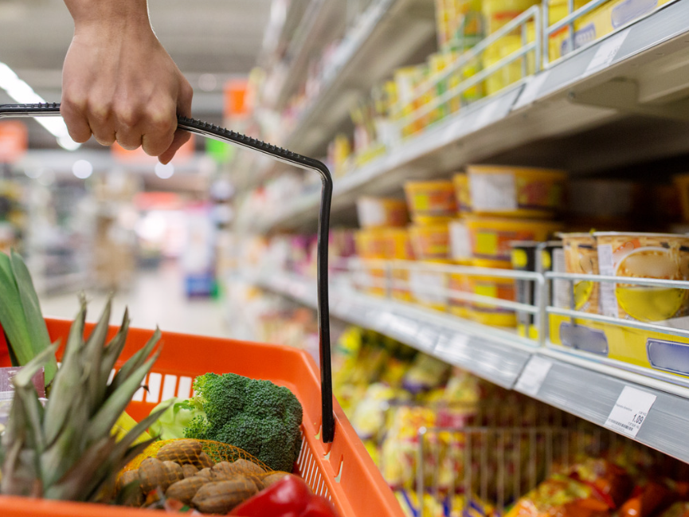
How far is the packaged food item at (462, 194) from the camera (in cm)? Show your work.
Endpoints: (458, 172), (465, 212)
Real size ≈ 10.3 cm
Size in the image = sqrt((465 - 458)^2 + (212 - 172)^2) = 41 px
Focal length ≈ 640 px
Distance = focal length * real size / size in the image = 640 * 10.3 / 41 = 160.8 cm
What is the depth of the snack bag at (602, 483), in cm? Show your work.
Endpoints: (574, 464), (622, 502)
Real size ≈ 11.8 cm
Size in the image = sqrt((622 - 574)^2 + (502 - 464)^2) = 61 px
Distance = focal length * real size / size in the image = 640 * 11.8 / 61 = 123.8 cm
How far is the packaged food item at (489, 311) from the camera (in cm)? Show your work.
Endpoints: (492, 276), (492, 326)
Real size ≈ 11.0 cm
Size in the image = 326 - 276 = 50 px
Distance = focal length * real size / size in the image = 640 * 11.0 / 50 = 140.8 cm
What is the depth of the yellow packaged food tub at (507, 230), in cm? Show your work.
Endpoints: (464, 220), (560, 227)
Real size ≈ 21.5 cm
Size in the image = sqrt((560 - 464)^2 + (227 - 220)^2) = 96 px
Distance = focal length * real size / size in the image = 640 * 21.5 / 96 = 143.3 cm
